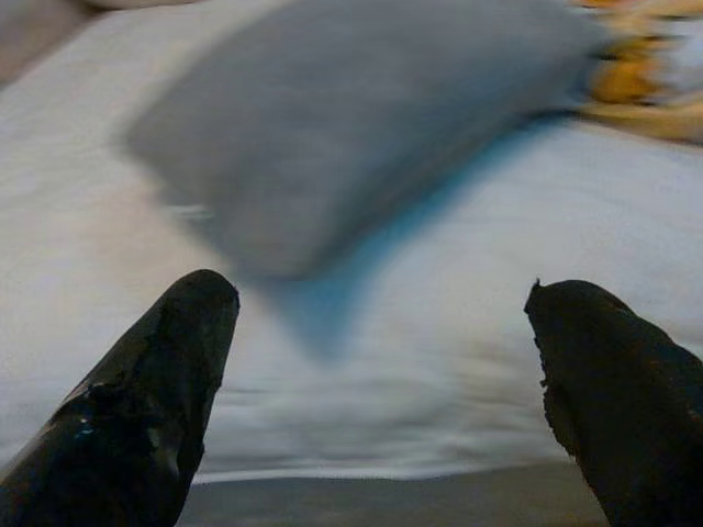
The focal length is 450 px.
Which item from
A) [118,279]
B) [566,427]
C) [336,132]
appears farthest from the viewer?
[118,279]

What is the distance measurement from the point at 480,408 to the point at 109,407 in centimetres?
31.1

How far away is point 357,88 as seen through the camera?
29.0cm

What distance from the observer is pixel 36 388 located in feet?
1.104

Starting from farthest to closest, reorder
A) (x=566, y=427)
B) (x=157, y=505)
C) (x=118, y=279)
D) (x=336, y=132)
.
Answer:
(x=118, y=279), (x=336, y=132), (x=566, y=427), (x=157, y=505)

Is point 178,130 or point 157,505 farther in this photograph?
point 178,130

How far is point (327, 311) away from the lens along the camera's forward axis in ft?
1.119

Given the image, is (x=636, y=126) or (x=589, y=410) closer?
(x=589, y=410)

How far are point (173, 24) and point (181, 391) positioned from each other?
1047mm

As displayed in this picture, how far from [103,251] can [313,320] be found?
0.718ft

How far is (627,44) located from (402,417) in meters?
0.406

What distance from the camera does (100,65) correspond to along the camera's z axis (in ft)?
2.707

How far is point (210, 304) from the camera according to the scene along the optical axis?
3.55 inches

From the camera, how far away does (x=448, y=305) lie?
33.3 cm

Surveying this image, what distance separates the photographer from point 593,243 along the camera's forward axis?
1.138 feet

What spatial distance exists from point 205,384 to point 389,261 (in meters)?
0.284

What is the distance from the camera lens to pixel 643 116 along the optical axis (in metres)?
0.422

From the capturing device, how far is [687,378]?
6.4cm

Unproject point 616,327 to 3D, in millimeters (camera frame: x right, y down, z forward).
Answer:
(45, 11, 75)

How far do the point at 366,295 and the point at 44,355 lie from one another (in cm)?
25.4

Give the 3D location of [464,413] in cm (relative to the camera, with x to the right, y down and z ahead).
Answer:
(8.4, 11.3, 32.8)

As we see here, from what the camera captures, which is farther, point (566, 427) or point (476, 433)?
point (476, 433)

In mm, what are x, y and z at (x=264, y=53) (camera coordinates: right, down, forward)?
(-59, -142, 306)
